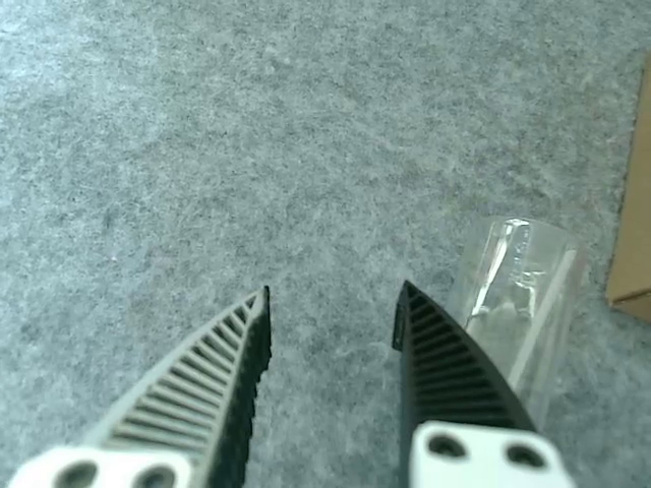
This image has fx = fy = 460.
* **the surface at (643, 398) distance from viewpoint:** 176 mm
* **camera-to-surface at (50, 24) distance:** 216 mm
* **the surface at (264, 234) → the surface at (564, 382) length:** 131 mm
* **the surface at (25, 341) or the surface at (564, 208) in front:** The surface at (25, 341)
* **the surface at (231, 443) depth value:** 91 mm
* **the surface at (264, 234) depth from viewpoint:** 189 mm
